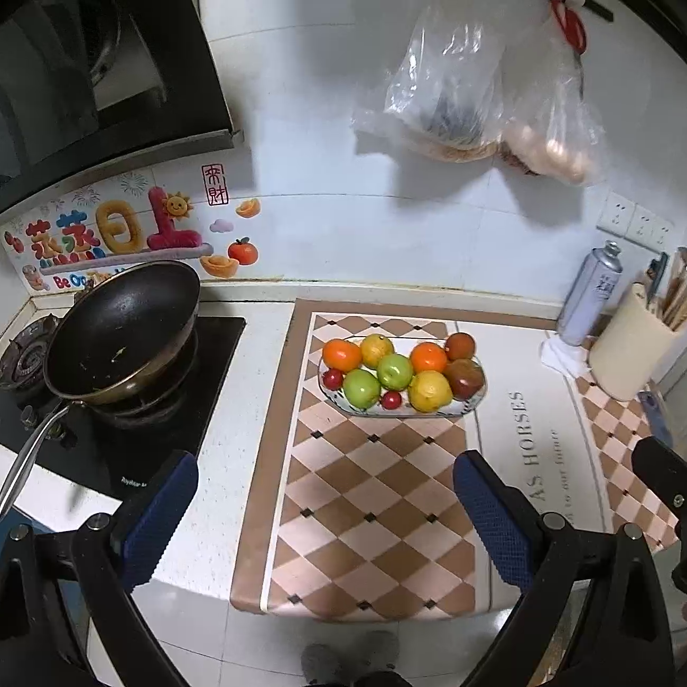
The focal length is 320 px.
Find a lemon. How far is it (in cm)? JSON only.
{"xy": [428, 390], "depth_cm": 44.3}
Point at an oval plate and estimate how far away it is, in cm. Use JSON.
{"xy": [454, 409], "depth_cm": 47.2}
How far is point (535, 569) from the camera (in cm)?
5.5
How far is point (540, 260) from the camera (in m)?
0.53
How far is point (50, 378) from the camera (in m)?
0.38
